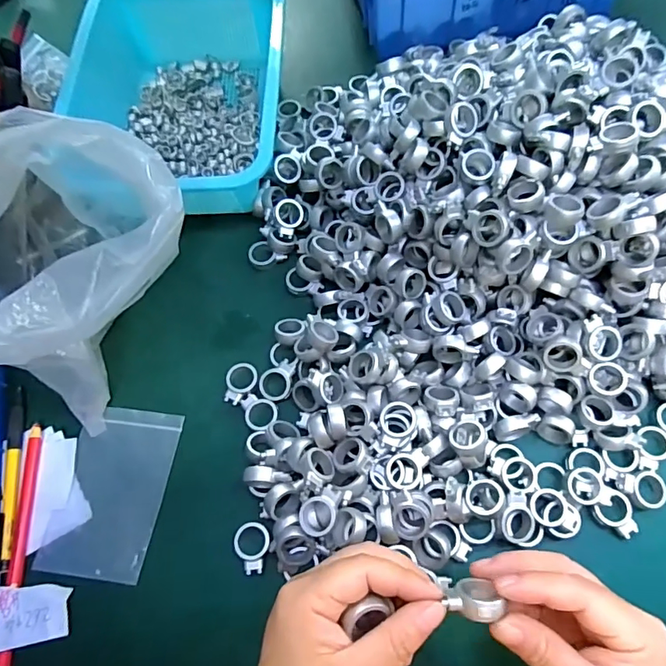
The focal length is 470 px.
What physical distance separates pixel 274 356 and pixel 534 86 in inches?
11.42

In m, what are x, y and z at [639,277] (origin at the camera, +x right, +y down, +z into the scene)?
(0.217, -0.039, 0.322)

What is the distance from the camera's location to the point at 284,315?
415mm

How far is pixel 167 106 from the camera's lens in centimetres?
51.0

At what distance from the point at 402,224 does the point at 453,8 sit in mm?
284

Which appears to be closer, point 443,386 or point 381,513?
point 381,513

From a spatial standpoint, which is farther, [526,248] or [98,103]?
[98,103]

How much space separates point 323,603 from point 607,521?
0.218 metres

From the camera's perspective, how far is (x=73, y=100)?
443 millimetres

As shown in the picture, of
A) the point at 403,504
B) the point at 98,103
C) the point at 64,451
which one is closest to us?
the point at 403,504

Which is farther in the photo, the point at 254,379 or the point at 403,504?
the point at 254,379

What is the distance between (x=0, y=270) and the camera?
1.285ft

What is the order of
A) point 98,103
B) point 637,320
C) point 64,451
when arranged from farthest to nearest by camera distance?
point 98,103
point 64,451
point 637,320

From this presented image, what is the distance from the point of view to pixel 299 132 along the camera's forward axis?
459mm

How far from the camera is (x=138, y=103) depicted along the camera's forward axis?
51.8cm

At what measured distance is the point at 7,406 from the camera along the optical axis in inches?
15.46

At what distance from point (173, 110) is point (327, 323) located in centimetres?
30.0

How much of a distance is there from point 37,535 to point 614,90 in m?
0.544

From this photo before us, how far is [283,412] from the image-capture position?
380 mm

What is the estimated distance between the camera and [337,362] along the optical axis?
1.234ft

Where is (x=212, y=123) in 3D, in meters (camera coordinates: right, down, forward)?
(-0.120, -0.210, 0.496)

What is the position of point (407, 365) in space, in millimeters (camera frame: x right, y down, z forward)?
(59, 27, 367)

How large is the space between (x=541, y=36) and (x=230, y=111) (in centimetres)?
30.1
